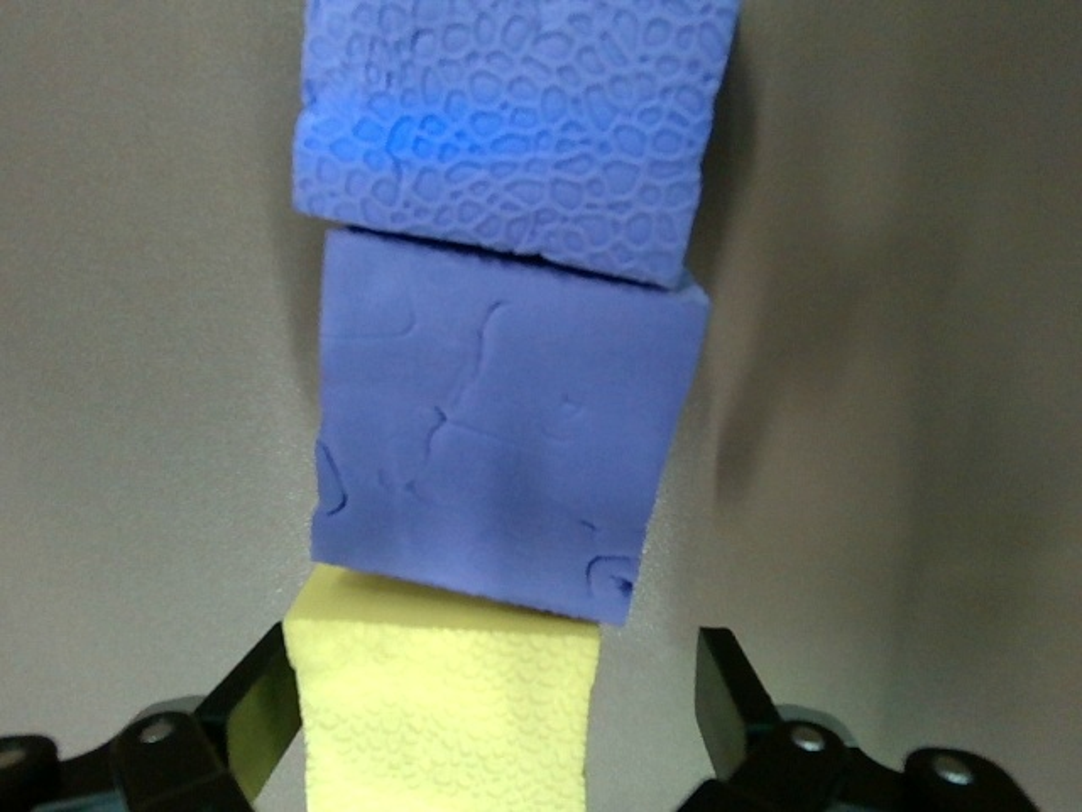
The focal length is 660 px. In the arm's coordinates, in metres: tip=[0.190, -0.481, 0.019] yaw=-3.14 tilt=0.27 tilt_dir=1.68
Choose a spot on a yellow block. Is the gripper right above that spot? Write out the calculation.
Yellow block: pixel (445, 701)
Spot straight below the gripper: (505, 660)
Error right in the image ~ -0.010 m
Error up in the image ~ 0.019 m (as if seen from straight overhead; perspective puts the point's pixel below the landing spot)
Image right, in the arm's axes = (cos(yaw), sin(yaw)) = (cos(-3.14), sin(-3.14)) = (-1.000, -0.002)
Image up, in the arm's axes = (-sin(yaw), cos(yaw)) = (0.002, -1.000)
Move = error right * image right + error up * image up = -0.010 * (-1.000, -0.002) + 0.019 * (0.002, -1.000) = (0.010, -0.019) m
New position = tip + move = (0.190, -0.481) + (0.010, -0.019) = (0.200, -0.500) m
Length of the move = sqrt(0.010**2 + (-0.019)**2) = 0.021 m
Lined up (within 0.02 m)? 0.021 >= 0.02, so no
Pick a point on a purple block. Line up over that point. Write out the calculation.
Purple block: pixel (504, 393)
Spot straight below the gripper: (505, 660)
Error right in the image ~ 0.003 m
Error up in the image ~ 0.081 m
Image right, in the arm's axes = (cos(yaw), sin(yaw)) = (cos(-3.14), sin(-3.14)) = (-1.000, -0.002)
Image up, in the arm's axes = (-sin(yaw), cos(yaw)) = (0.002, -1.000)
Move = error right * image right + error up * image up = 0.003 * (-1.000, -0.002) + 0.081 * (0.002, -1.000) = (-0.003, -0.081) m
New position = tip + move = (0.190, -0.481) + (-0.003, -0.081) = (0.187, -0.562) m
Length of the move = sqrt((-0.003)**2 + (-0.081)**2) = 0.081 m
Lined up before moving (within 0.02 m)? 0.081 >= 0.02, so no
